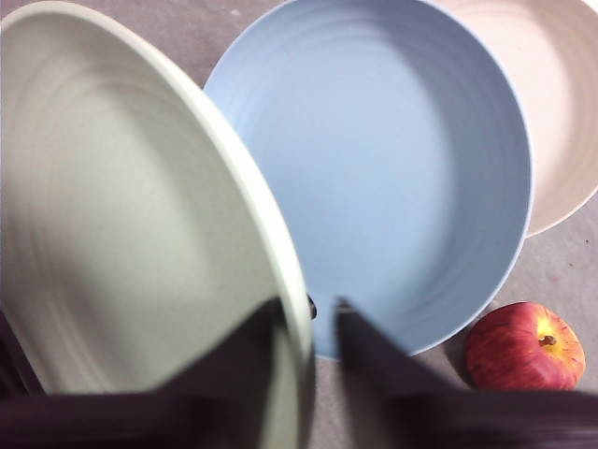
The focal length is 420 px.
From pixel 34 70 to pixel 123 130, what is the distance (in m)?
0.04

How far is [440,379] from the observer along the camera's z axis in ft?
0.28

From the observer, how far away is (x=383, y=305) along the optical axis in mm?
239

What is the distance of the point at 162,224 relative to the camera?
0.528 ft

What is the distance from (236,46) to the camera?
0.828 feet

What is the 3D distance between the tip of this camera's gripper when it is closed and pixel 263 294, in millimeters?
14

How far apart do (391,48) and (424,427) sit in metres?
0.21

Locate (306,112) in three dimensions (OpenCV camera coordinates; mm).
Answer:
(1, -69, 259)

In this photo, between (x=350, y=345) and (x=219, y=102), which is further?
(x=219, y=102)

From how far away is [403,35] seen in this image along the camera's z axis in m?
0.22

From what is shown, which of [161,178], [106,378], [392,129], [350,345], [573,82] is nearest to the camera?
[350,345]

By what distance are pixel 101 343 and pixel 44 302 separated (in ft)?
0.14

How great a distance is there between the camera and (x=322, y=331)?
25.6 cm

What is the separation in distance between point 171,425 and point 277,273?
4.9 cm

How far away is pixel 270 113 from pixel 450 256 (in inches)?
5.51

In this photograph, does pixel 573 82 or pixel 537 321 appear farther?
pixel 573 82

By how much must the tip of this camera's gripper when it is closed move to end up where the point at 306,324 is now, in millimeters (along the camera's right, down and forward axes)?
(0, -3, -30)

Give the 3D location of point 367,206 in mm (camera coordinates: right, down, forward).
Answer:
(36, -11, 248)

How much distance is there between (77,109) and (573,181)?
316 mm

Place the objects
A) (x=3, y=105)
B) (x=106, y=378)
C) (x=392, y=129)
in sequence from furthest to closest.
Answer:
1. (x=392, y=129)
2. (x=106, y=378)
3. (x=3, y=105)

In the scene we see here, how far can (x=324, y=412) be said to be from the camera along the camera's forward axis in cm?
28.0

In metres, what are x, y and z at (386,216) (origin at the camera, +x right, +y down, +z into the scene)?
(0.046, -0.005, 0.242)

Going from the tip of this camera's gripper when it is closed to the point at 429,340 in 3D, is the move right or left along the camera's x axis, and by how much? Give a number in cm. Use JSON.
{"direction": "right", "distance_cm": 6.2}

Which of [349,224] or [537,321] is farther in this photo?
[537,321]

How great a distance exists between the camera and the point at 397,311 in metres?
0.23

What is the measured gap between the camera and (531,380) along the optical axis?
280 mm

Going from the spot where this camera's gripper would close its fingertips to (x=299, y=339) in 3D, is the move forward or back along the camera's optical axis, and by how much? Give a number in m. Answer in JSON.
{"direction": "back", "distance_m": 0.031}
